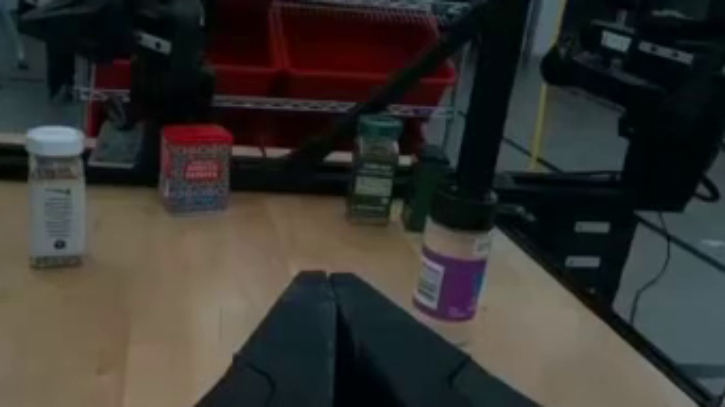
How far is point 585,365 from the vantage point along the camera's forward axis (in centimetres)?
52.1

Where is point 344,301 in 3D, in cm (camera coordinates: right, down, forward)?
(-0.3, 1.3, 9.4)

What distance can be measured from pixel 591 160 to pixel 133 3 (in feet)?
10.899

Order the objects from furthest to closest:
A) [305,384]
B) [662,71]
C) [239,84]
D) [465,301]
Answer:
[239,84]
[662,71]
[465,301]
[305,384]

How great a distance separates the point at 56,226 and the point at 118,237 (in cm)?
8.8

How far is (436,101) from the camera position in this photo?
215.2cm

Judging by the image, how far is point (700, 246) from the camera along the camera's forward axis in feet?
10.377

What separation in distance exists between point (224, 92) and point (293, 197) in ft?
4.347

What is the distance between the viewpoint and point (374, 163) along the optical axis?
0.700 m

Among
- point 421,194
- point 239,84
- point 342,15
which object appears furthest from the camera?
point 342,15

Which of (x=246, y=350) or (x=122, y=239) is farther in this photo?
(x=122, y=239)

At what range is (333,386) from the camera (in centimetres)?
7.2

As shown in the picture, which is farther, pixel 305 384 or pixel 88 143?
pixel 88 143

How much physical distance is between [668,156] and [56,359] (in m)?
0.753

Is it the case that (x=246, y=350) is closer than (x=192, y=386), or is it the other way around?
(x=246, y=350)

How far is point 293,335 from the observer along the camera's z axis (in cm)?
8.1

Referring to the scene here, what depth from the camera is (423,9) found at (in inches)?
86.13

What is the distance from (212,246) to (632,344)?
0.351 metres

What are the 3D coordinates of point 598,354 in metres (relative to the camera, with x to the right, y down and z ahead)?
(0.171, 0.111, 0.538)

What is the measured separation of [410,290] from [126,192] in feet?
1.065

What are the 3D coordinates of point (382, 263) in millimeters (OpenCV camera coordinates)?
(16, 54, 632)

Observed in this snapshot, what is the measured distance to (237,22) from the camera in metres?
2.156

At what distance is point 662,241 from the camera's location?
10.433 ft
